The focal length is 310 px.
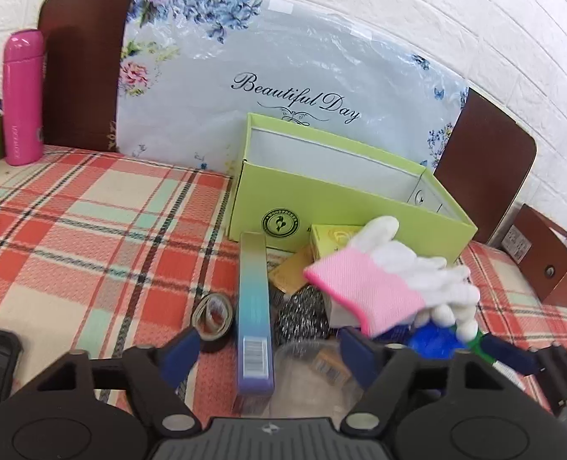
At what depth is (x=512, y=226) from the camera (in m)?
0.520

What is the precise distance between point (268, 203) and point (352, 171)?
0.651 ft

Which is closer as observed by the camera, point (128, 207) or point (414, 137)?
point (128, 207)

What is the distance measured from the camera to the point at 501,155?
43.2cm

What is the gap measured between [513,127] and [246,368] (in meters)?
0.543

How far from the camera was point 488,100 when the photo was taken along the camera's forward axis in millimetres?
382

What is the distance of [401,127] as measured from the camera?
16.04 inches

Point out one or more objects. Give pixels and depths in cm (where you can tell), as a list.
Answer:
- floral bag (274,77): 36.4 cm
- steel scourer (298,312): 21.7 cm
- pink-and-white glove (379,282): 20.8 cm
- clear plastic cup (311,370)
- brown box (555,265)
- tall blue-teal carton (255,307): 20.6 cm

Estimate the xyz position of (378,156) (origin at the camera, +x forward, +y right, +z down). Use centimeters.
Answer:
(42.3, 13.5, -10.7)

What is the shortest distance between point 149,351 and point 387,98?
0.411m

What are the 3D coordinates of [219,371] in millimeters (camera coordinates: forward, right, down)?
(198, -44, 98)

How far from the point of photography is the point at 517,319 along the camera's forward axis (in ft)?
1.178

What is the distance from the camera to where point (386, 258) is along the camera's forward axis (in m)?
0.235

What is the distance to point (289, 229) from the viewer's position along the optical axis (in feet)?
0.991

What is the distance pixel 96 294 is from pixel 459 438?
0.247 metres

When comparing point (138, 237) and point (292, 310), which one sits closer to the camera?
point (292, 310)

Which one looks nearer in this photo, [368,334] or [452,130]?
[368,334]

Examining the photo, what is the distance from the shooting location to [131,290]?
226 mm
